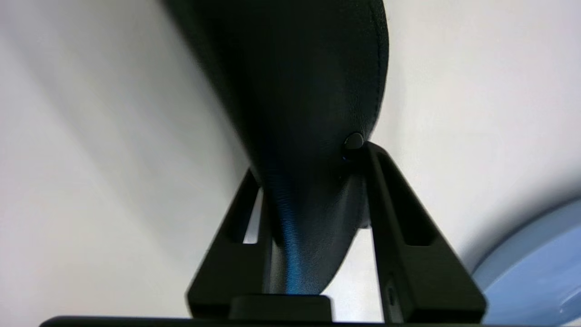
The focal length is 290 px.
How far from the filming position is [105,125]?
138 mm

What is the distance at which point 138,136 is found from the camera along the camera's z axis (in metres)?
0.144

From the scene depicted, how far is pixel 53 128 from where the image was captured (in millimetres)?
133

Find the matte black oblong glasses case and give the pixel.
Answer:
[309, 91]

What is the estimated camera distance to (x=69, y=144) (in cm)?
13.8

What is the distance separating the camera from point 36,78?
0.122 meters

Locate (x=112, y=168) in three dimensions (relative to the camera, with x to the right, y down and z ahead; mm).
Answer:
(-92, 2, 149)

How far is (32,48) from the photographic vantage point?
0.117 m

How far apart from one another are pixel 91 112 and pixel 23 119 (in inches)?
1.06

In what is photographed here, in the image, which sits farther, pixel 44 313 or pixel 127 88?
pixel 44 313

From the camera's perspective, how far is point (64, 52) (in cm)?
12.0

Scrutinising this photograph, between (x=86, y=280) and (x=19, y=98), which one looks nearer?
(x=19, y=98)

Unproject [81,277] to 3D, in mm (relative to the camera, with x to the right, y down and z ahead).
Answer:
(-129, 69, 179)

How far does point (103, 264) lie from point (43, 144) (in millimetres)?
82

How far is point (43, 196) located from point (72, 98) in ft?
0.188

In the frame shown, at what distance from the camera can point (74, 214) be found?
157 millimetres

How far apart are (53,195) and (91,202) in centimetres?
1.7
